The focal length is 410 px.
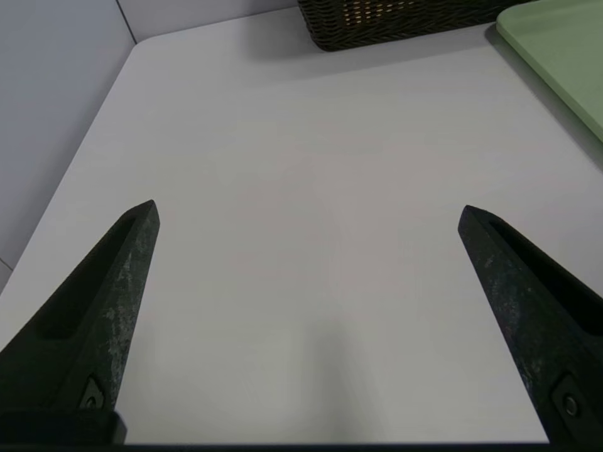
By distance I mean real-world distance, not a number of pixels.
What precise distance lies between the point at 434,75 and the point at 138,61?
37.7 centimetres

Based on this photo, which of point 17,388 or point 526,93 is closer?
point 17,388

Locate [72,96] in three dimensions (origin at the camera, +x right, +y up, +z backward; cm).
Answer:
(-24.5, 13.8, -41.6)

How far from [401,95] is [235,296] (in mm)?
233

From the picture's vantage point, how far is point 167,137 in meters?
0.379

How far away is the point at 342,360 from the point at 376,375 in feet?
0.060

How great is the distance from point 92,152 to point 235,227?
0.201 metres

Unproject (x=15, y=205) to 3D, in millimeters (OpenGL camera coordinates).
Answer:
(-236, 17, -317)

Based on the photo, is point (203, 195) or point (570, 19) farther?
point (570, 19)

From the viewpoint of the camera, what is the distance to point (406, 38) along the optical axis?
0.433m

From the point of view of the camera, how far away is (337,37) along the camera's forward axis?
42.6 cm

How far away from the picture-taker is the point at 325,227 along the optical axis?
10.61 inches

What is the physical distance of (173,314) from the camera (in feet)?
0.791

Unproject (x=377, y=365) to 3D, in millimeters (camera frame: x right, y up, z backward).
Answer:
(37, -69, -202)

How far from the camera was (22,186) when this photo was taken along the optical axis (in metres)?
0.328

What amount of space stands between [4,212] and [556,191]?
15.60 inches

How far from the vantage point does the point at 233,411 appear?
0.644 ft

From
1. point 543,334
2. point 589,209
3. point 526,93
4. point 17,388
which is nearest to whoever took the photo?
point 17,388

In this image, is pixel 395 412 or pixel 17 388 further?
pixel 395 412

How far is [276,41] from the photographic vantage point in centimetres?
48.5

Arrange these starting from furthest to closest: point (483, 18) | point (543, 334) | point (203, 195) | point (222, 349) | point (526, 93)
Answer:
point (483, 18) → point (526, 93) → point (203, 195) → point (222, 349) → point (543, 334)

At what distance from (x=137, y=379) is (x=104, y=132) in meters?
0.287

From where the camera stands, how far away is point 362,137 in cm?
33.0
